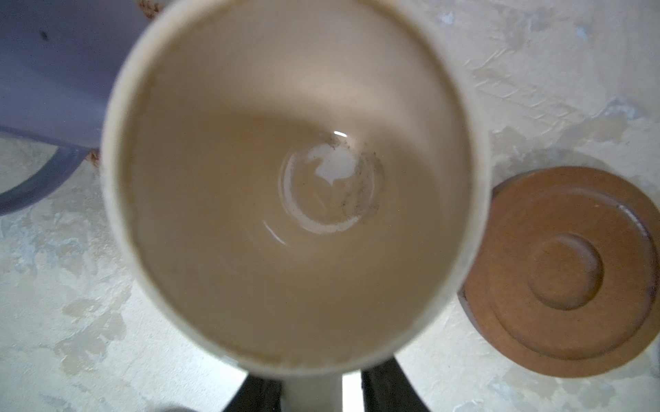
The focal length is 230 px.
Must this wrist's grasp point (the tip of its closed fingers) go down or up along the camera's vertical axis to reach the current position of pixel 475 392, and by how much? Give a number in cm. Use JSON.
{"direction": "down", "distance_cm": 5.9}

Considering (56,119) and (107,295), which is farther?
(107,295)

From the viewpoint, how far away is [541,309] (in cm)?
13.1

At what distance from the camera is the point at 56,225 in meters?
0.163

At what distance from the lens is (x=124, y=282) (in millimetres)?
159

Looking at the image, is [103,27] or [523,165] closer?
[103,27]

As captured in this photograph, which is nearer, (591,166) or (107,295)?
(591,166)

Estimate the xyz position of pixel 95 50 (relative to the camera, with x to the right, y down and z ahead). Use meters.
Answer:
(-0.094, -0.058, 0.094)

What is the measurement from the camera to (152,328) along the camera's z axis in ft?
0.518

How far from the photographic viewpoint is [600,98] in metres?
0.135

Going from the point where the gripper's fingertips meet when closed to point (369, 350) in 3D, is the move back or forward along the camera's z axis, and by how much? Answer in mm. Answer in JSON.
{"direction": "back", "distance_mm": 43}

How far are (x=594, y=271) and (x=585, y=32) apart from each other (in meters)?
0.129

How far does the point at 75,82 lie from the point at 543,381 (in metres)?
0.277

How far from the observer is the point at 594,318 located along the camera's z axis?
0.129 meters

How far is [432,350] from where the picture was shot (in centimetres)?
14.4

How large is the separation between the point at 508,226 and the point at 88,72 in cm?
21.1

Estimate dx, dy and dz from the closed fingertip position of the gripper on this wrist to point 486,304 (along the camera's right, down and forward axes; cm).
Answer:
(9.2, 0.3, 3.7)

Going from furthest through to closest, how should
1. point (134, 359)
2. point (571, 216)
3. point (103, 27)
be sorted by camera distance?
point (134, 359) → point (571, 216) → point (103, 27)

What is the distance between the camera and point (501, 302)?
13.1 cm

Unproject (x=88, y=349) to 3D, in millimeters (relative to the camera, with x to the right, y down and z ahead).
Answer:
(-166, 96, 162)

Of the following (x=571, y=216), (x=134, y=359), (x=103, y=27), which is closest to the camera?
(x=103, y=27)

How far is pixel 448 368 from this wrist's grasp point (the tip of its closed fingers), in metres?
0.102

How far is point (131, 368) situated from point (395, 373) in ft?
0.624

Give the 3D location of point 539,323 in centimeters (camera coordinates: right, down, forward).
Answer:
(12.0, 6.4, 13.1)

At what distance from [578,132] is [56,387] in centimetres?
37.6

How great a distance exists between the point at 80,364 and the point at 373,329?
225 millimetres

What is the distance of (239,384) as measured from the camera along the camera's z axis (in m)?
0.154
